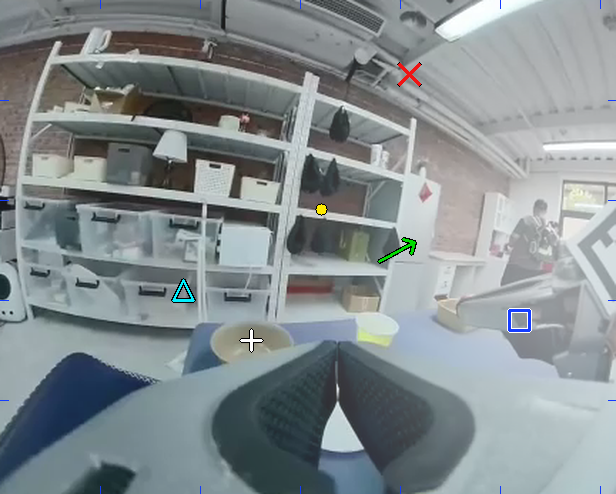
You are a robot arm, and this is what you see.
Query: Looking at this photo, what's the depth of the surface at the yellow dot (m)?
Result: 2.20 metres.
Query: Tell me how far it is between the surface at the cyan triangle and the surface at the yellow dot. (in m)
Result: 1.46 metres.
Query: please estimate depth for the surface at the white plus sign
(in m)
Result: 0.35 metres.
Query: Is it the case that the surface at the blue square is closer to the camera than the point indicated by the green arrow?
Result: Yes.
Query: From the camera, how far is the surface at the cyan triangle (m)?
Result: 1.28 metres.
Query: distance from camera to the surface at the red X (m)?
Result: 1.99 metres.
